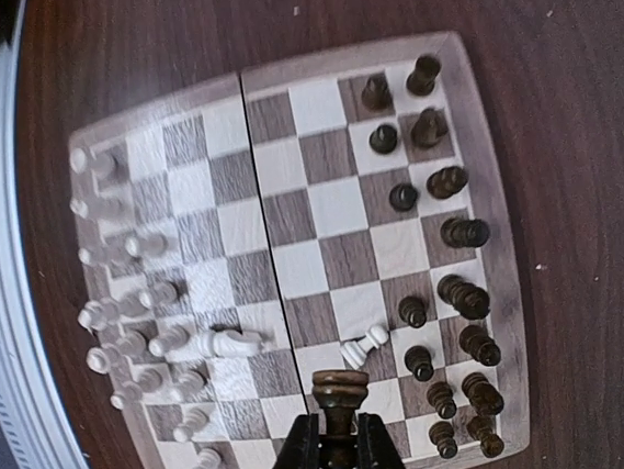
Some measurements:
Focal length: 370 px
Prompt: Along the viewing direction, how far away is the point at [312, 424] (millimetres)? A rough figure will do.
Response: Around 86 millimeters

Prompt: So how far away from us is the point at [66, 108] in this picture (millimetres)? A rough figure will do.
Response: Around 264 millimeters

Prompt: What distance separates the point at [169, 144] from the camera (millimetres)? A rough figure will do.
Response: Around 225 millimeters

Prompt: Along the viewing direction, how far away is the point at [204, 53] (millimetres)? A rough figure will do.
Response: Around 248 millimeters

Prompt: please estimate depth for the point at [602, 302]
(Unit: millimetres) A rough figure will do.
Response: Around 215 millimeters

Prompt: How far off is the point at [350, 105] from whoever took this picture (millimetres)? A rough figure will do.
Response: Around 211 millimeters

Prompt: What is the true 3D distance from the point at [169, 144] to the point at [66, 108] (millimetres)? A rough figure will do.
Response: Around 139 millimeters

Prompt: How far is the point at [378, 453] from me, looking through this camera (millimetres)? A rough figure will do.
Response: Around 71 millimeters

